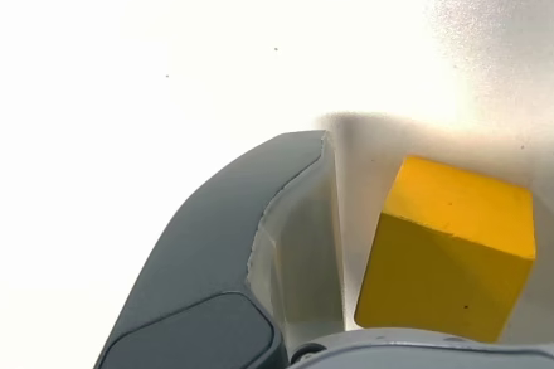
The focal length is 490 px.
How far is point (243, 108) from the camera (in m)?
0.172
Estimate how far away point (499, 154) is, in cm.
15.1
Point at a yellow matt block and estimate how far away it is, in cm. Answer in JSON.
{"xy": [452, 255], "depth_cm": 12.5}
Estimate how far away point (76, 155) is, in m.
0.207
